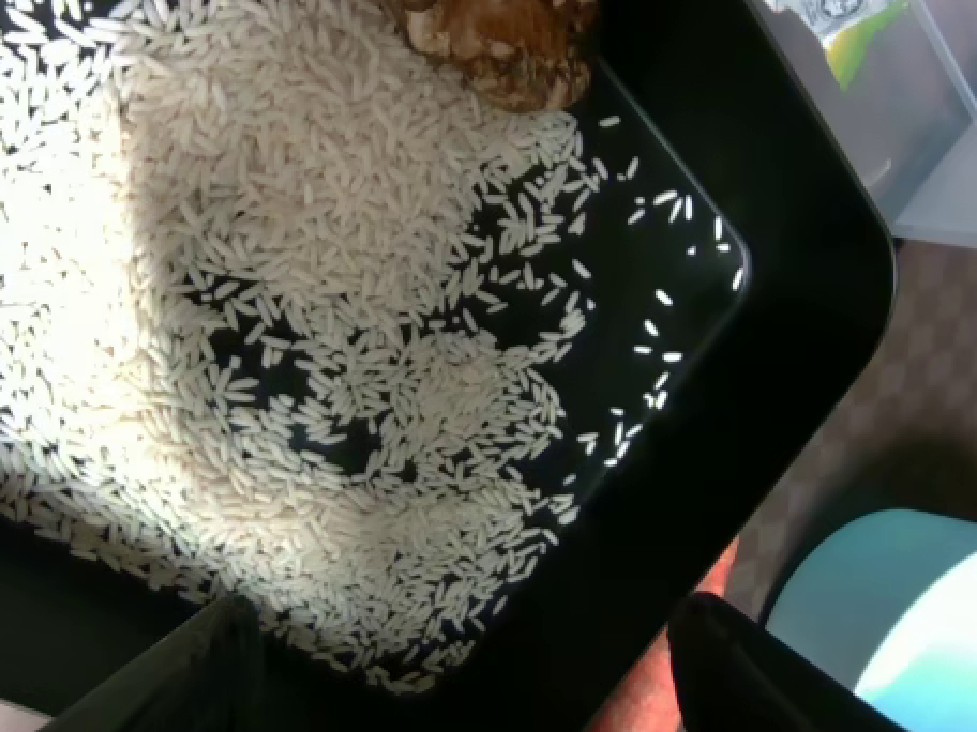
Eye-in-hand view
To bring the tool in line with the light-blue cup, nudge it right.
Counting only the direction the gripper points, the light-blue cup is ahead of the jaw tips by 9.1 cm.
